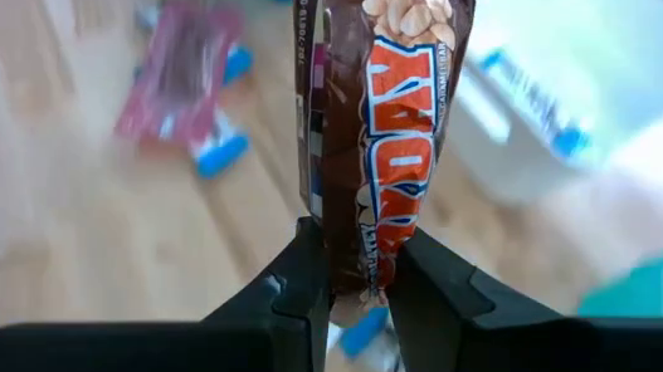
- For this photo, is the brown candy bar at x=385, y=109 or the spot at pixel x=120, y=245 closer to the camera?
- The brown candy bar at x=385, y=109
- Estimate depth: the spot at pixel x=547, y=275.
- About 0.252 meters
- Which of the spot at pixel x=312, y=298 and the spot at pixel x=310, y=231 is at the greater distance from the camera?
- The spot at pixel x=310, y=231
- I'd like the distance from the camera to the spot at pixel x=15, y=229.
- About 0.232 meters
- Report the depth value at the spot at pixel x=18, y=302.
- About 0.218 meters
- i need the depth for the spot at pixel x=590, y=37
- About 0.323 meters
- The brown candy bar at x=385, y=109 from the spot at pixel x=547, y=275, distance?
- About 0.225 meters
